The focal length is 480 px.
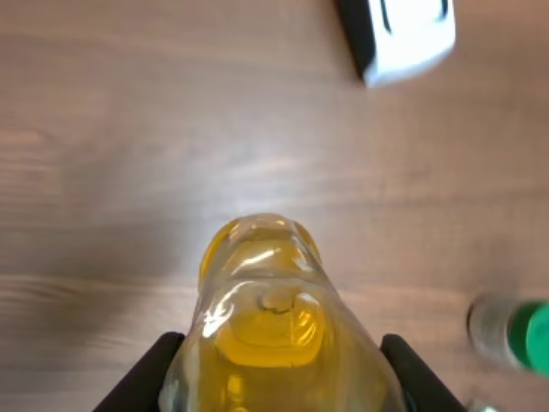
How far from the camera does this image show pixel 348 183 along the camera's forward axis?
0.489 metres

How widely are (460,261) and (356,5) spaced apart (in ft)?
0.934

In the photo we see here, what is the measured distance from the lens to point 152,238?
0.438 metres

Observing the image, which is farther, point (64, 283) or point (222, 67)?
point (222, 67)

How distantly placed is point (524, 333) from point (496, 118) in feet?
0.785

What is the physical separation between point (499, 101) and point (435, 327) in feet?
0.863

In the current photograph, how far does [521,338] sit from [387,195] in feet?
0.589

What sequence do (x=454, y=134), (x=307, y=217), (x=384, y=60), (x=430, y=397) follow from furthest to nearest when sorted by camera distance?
(x=454, y=134)
(x=307, y=217)
(x=384, y=60)
(x=430, y=397)

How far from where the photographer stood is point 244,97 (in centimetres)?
46.8

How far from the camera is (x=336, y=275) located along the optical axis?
18.90 inches

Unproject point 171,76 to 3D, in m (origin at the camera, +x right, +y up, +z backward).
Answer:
(-0.097, 0.122, -0.451)

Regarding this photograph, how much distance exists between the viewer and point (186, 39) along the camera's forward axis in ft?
1.498

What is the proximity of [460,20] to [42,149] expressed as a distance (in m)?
0.458

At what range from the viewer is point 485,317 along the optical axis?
489 millimetres

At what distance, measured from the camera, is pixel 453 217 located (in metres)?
0.517

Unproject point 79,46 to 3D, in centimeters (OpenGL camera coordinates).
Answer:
(-17.7, 14.4, -43.2)

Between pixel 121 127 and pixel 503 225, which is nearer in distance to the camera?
pixel 121 127

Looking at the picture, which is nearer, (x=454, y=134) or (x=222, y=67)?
(x=222, y=67)

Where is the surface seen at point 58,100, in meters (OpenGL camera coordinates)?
(-0.191, 0.094, -0.425)

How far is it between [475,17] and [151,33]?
0.361 metres

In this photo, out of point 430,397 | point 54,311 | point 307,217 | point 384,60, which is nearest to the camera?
point 430,397

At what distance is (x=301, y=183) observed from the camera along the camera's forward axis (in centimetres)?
47.7

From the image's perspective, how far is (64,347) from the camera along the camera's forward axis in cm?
41.5
